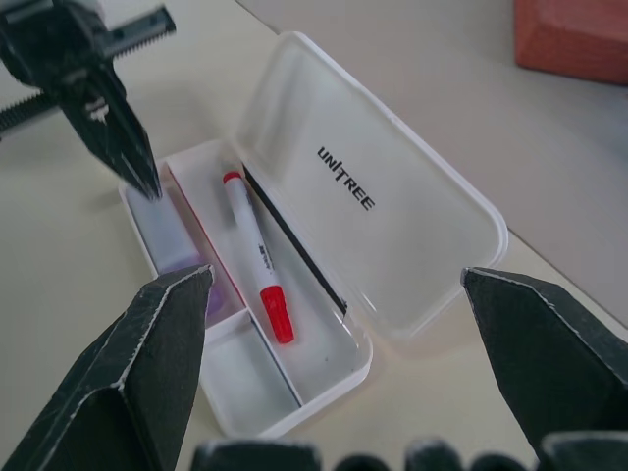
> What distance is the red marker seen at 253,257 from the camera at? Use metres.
0.235
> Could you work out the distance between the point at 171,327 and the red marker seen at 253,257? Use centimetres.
16.3
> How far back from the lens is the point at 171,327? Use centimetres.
7.3
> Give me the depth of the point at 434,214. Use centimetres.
18.9
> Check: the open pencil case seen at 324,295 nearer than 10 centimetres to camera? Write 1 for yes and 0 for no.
0
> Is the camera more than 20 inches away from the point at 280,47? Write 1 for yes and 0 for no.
0
